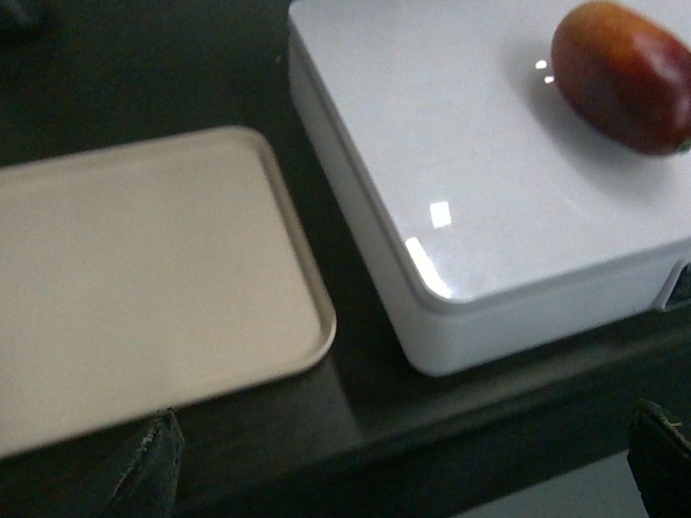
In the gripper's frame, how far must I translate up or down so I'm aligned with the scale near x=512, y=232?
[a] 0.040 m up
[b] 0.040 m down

b

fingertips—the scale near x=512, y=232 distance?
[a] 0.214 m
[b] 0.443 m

a

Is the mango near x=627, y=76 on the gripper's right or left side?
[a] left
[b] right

b

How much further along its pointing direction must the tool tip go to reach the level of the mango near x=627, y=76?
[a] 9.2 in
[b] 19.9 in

a

